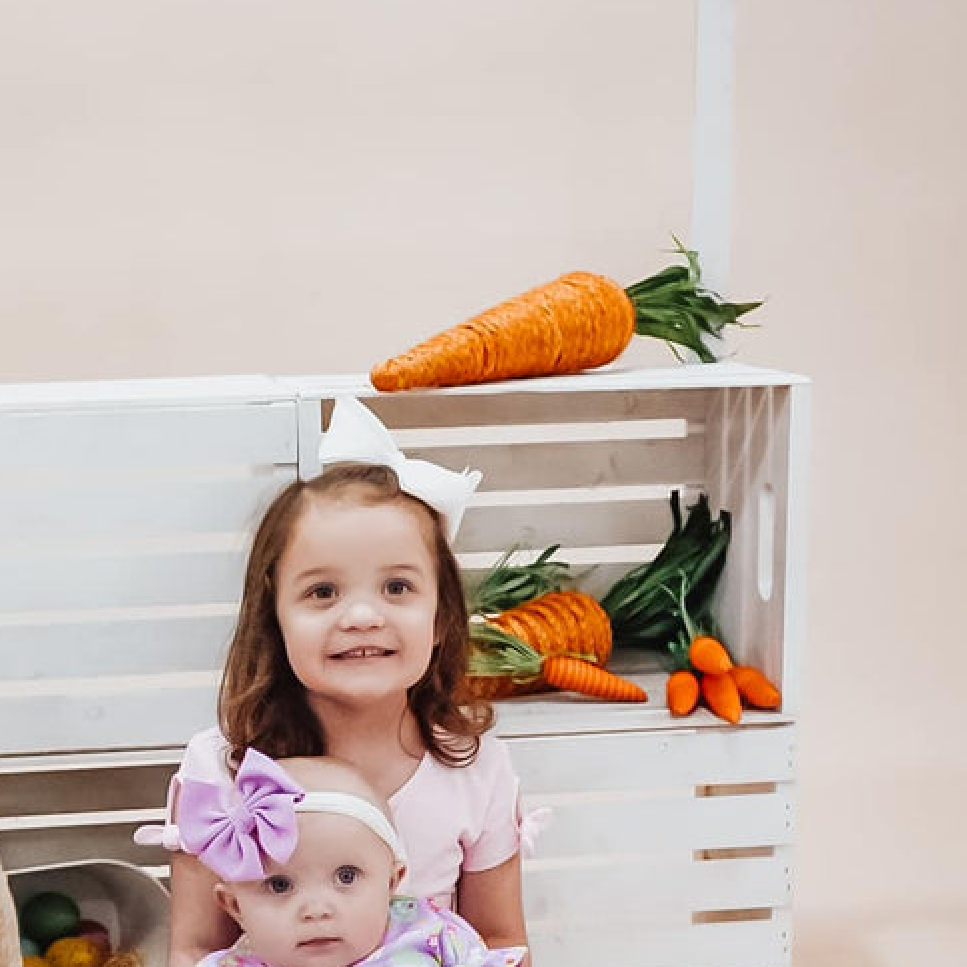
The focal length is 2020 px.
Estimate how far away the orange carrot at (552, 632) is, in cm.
254.9
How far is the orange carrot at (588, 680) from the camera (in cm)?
249.4
